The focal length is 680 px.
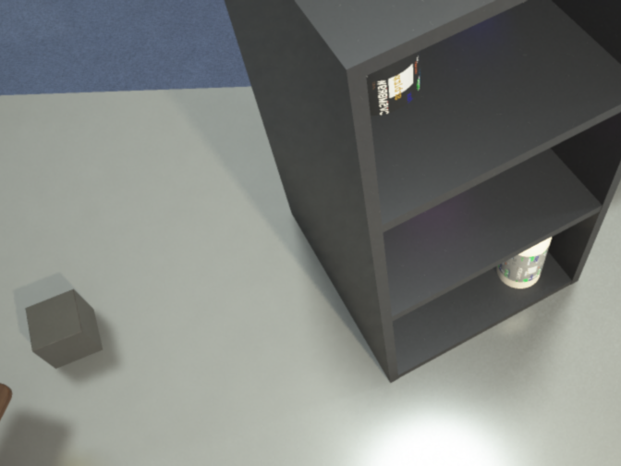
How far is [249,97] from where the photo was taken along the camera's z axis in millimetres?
978

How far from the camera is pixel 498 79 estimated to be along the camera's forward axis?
51.6cm

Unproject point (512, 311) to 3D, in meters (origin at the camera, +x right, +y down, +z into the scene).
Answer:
(0.223, 0.086, 0.745)

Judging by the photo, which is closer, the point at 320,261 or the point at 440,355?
the point at 440,355

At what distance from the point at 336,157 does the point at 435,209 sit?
0.22 meters

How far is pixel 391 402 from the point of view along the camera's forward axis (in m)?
0.72

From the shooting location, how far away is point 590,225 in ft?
2.16

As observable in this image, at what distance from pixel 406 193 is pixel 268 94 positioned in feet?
0.60

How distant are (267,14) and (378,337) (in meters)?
0.34

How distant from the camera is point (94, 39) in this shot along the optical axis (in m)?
2.50

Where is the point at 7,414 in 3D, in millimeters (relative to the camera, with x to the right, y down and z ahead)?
(-341, 205, 782)

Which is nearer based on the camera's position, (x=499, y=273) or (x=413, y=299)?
(x=413, y=299)

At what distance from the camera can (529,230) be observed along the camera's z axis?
0.62 m

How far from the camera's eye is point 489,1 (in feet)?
1.12

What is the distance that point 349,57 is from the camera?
33.6 centimetres

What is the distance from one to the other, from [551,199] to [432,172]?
206 mm
